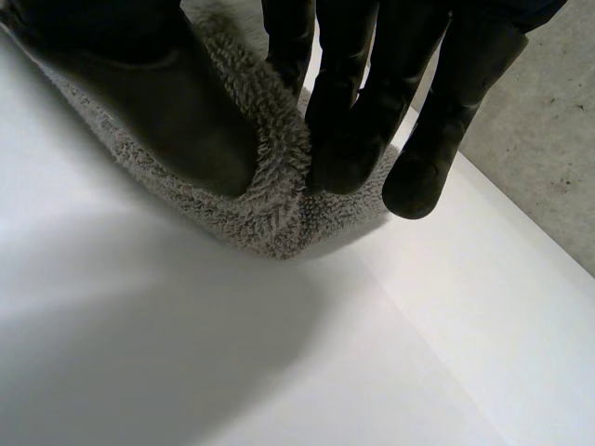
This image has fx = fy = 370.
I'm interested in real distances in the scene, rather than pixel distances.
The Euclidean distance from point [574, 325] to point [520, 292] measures 0.08 m.
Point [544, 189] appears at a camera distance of 0.60 m.
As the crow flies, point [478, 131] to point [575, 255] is 0.26 m.
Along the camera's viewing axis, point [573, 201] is 0.58 m out.
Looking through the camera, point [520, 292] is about 0.40 m away.
